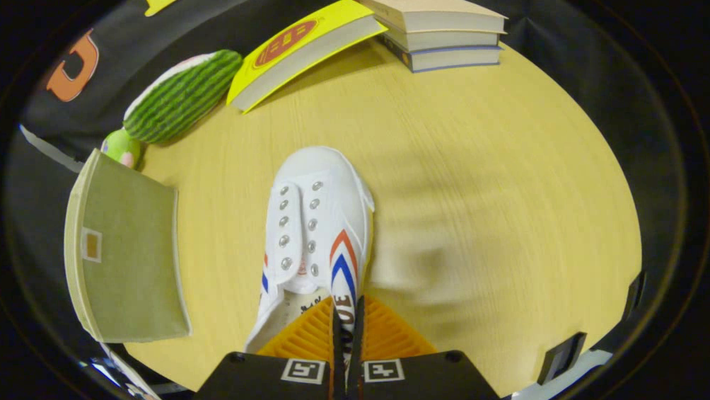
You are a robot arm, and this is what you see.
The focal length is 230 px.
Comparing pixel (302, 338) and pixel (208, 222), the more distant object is pixel (208, 222).
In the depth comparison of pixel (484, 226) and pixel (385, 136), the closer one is pixel (484, 226).
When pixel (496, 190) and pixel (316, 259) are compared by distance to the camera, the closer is pixel (316, 259).
